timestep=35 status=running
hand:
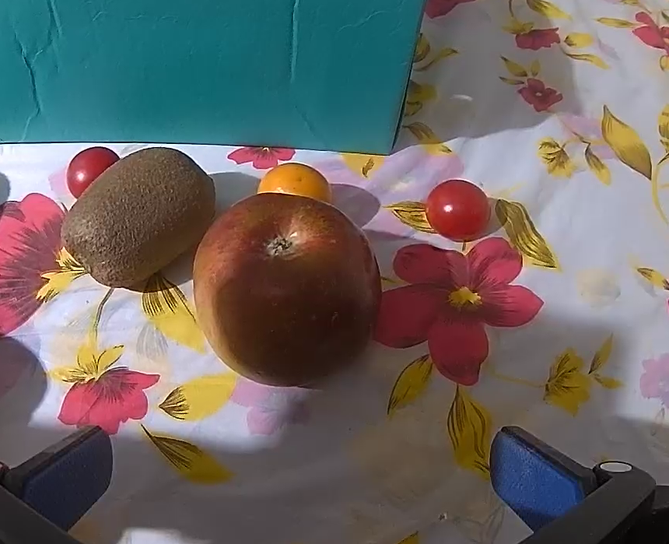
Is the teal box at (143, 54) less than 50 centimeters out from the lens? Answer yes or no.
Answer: yes
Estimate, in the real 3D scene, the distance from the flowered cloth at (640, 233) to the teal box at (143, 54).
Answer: 26.7 centimeters
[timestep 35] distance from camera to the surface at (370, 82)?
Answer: 25.0 centimeters
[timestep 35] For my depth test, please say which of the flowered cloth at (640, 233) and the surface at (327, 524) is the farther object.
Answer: the flowered cloth at (640, 233)
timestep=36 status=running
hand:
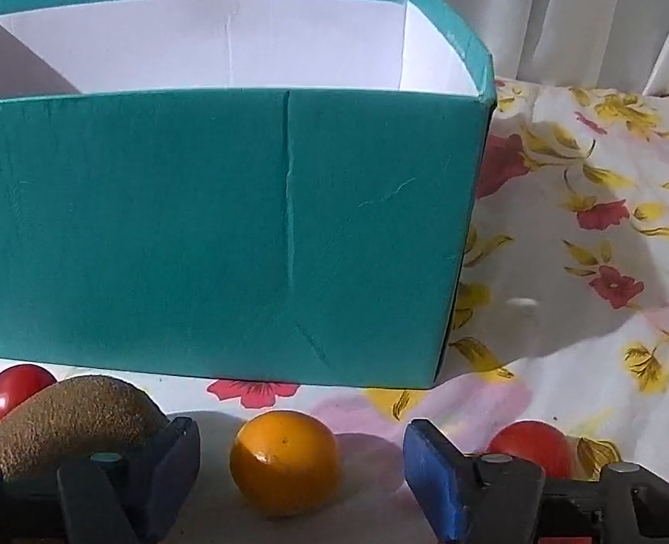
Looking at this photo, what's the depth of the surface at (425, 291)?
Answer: 18.0 centimeters
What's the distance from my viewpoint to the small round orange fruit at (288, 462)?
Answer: 13.6 centimeters
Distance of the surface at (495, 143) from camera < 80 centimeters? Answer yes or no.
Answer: yes
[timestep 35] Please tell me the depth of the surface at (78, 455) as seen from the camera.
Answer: 10.7 centimeters
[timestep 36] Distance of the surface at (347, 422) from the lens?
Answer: 19.5 centimeters
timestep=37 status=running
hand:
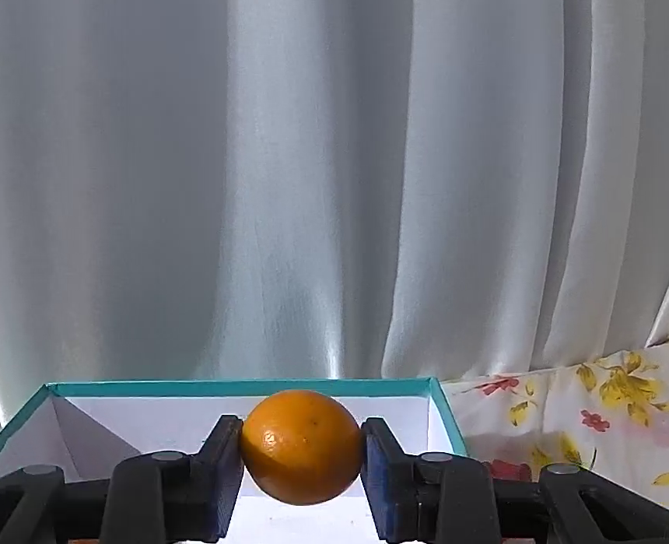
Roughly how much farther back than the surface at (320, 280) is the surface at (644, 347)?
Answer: 12.2 centimeters
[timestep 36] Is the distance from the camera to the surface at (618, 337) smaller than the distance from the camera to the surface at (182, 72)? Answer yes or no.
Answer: yes
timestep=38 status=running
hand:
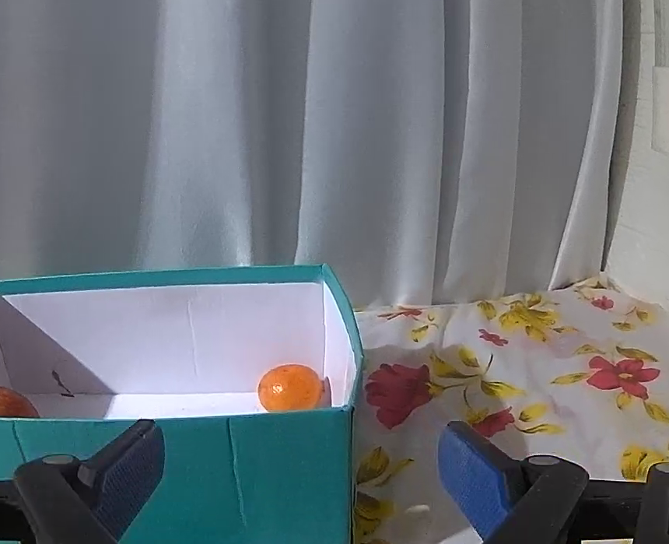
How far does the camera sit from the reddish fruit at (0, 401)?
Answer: 34.0 centimeters
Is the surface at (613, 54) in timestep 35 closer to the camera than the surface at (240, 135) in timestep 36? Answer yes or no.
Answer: no
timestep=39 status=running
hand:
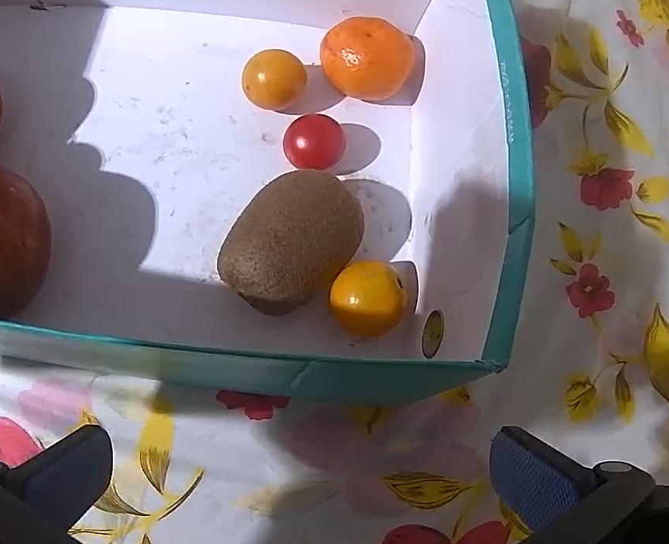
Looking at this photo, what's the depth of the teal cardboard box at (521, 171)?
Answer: 18.0 centimeters
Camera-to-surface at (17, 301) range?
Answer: 21.8 centimeters
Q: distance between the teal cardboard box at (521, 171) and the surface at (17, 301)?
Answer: 20.2 centimeters
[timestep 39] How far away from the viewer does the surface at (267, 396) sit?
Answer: 24.8 centimeters
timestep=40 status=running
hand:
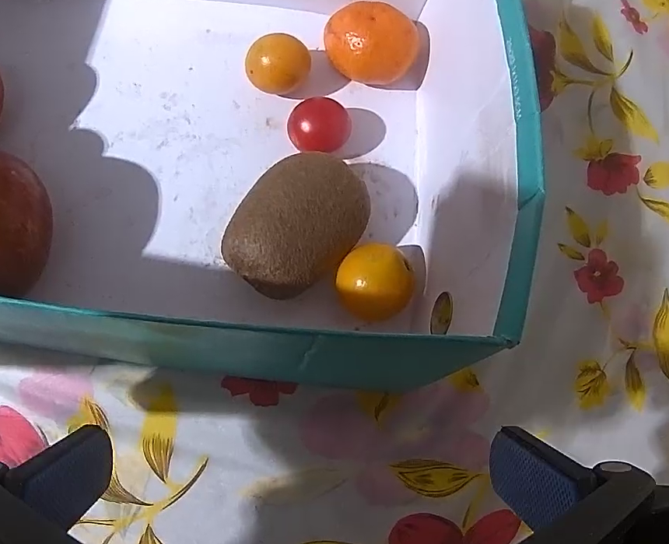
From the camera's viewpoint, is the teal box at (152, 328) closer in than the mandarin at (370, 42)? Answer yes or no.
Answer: yes
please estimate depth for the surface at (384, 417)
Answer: 24.8 centimeters
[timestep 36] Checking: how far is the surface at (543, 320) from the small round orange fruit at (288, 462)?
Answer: 14.8 centimeters
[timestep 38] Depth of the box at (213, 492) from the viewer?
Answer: 25.3 centimeters
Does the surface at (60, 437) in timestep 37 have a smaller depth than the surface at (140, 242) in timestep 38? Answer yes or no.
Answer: yes
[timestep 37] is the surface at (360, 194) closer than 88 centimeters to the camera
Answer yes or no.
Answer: yes
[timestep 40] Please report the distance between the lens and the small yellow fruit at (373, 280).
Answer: 23.7 centimeters
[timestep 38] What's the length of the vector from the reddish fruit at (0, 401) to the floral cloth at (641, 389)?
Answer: 50.5 centimeters
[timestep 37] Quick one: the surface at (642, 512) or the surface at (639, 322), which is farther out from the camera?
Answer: the surface at (639, 322)
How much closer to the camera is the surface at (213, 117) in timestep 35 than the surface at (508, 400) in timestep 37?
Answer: 24.9 centimeters
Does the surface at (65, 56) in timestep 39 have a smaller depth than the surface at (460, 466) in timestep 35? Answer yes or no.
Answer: no
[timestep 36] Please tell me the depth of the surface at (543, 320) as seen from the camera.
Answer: 24.1 centimeters
